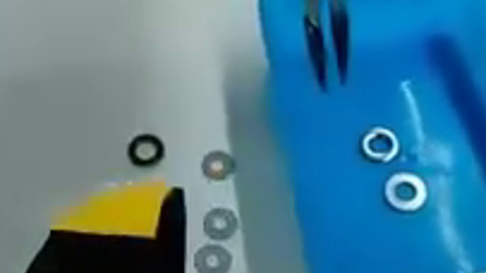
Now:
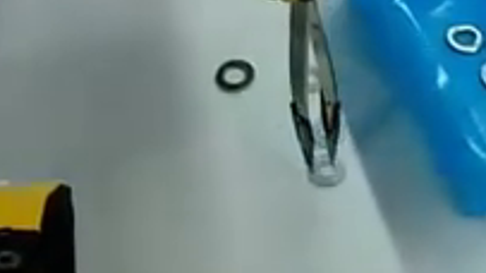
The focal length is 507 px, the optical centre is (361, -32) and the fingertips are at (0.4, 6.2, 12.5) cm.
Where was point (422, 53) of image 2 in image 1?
[330, 155]
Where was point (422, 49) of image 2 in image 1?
[331, 150]
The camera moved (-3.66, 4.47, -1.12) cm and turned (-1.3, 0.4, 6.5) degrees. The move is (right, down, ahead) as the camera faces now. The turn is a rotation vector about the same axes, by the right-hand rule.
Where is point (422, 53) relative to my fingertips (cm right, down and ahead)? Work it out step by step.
In image 1: (330, 155)
Lens distortion: too large to triangulate
Estimated depth ≈ 18.9 cm
Right of the camera = (x - centre x) · depth / focal length = (422 - 361) · 18.9 / 507 = 2.3 cm
Down from the camera = (y - centre y) · depth / focal length = (53 - (-32)) · 18.9 / 507 = 3.2 cm
Offset = (right, down, depth) - fingertips = (2.3, 3.2, 18.9) - (0.4, 6.2, 12.5) = (1.9, -3.0, 6.4) cm
Would closing now pinch that exact spot? no
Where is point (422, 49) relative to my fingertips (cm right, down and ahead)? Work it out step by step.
In image 1: (331, 150)
Lens distortion: too large to triangulate
Estimated depth ≈ 18.8 cm
Right of the camera = (x - centre x) · depth / focal length = (422 - 361) · 18.8 / 507 = 2.3 cm
Down from the camera = (y - centre y) · depth / focal length = (49 - (-32)) · 18.8 / 507 = 3.0 cm
Offset = (right, down, depth) - fingertips = (2.3, 3.0, 18.8) - (0.4, 6.2, 12.5) = (1.9, -3.2, 6.3) cm
Would closing now pinch that exact spot? no
